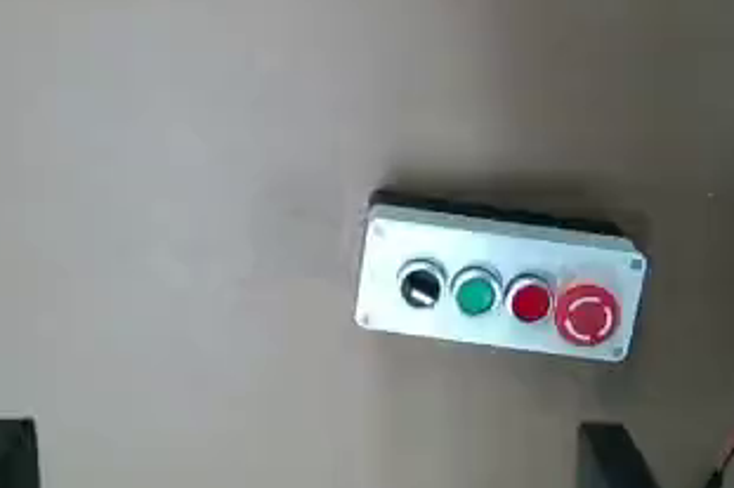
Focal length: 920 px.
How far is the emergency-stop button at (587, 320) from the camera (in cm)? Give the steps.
True span ≈ 3.6 cm
Edges: (587, 284), (587, 345)
Span in the image = 345 − 284 = 61 px
Distance from the camera = focal length × true span / span in the image = 920 × 3.6 / 61 = 54.3 cm
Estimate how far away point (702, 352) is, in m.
0.637
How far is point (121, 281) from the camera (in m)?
0.630
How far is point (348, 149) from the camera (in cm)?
61.0
